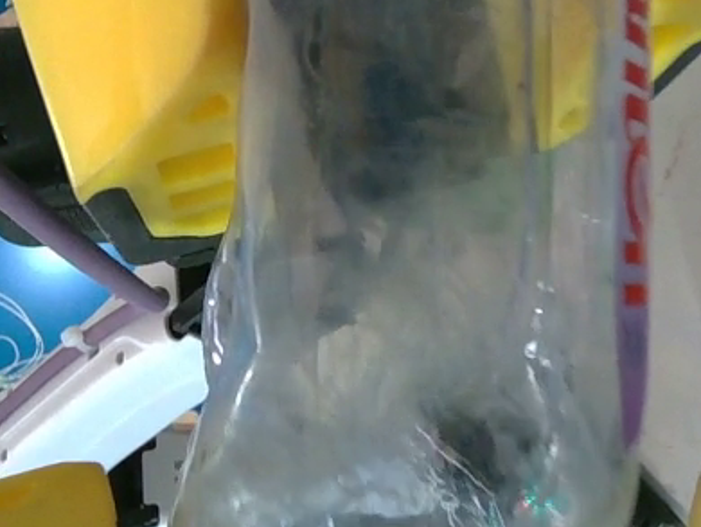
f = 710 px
Is the separation between the surface at [20, 418] and the camera under 0.2 metres? Answer yes or no. no
Which is nearest the camera out of the surface at [193, 81] and the surface at [63, 362]? surface at [193, 81]
Report the point-to-point distance between the surface at [502, 340] and the surface at [9, 353]. Answer in m. 0.731
the depth at the surface at [502, 340] (m)? 0.068
Checking: how far is the surface at [9, 353] from my camera right now (m)? 0.707
